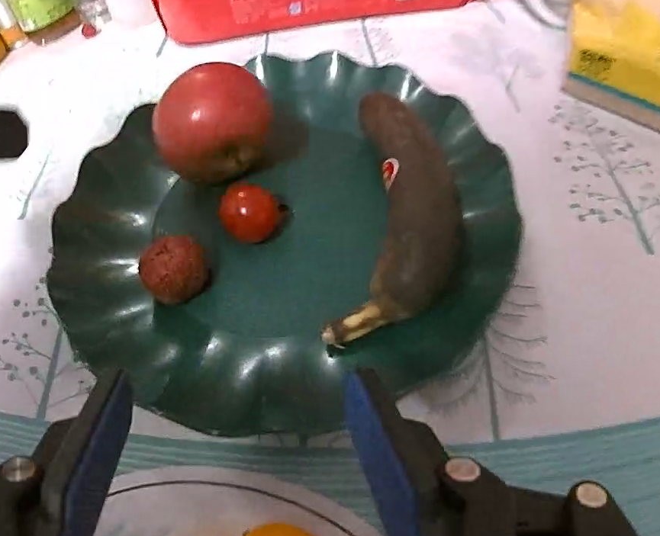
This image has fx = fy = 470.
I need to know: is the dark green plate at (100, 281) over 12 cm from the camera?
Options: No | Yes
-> Yes
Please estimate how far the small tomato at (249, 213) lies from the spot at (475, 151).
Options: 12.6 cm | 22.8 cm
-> 12.6 cm
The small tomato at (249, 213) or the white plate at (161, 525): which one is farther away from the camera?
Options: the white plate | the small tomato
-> the small tomato
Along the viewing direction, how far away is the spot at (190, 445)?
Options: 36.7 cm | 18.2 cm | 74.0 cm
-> 18.2 cm
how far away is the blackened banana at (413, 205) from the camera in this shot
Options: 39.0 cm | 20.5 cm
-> 20.5 cm
